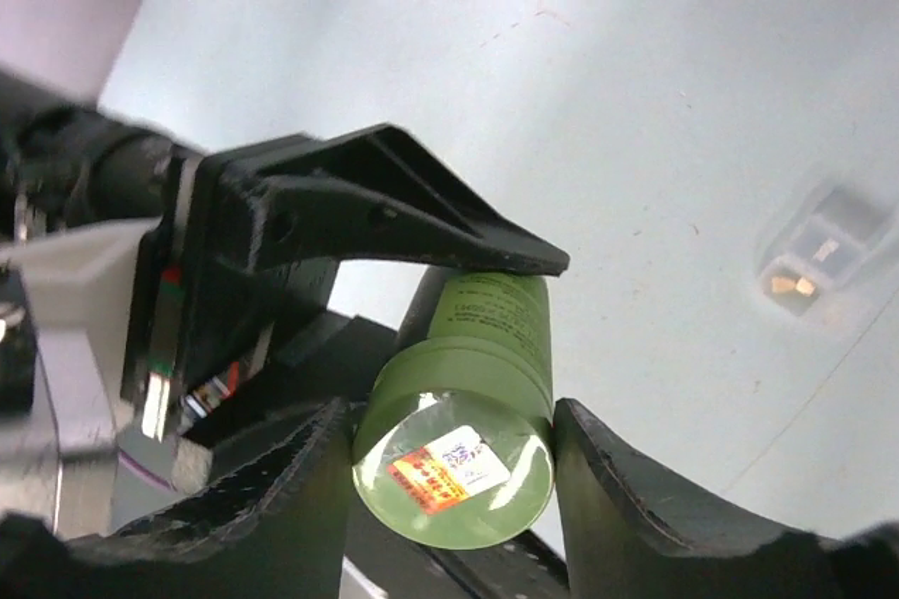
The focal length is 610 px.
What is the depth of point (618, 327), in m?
0.427
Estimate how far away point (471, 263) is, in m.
0.188
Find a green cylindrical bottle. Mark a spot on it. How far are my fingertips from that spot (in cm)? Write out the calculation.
Where the fingertips would meet: pixel (456, 411), depth ≈ 14.9 cm
Green cylindrical bottle: pixel (451, 441), depth ≈ 13.5 cm
Forward = object depth − fingertip depth = 13.5 − 14.9 = -1.4 cm
Right of the fingertips ≈ -0.1 cm
Down from the fingertips ≈ 0.5 cm
Total distance = √(forward² + right² + down²) = √((-1.4)² + (-0.1)² + 0.5²) = 1.5 cm
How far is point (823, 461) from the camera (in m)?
0.382
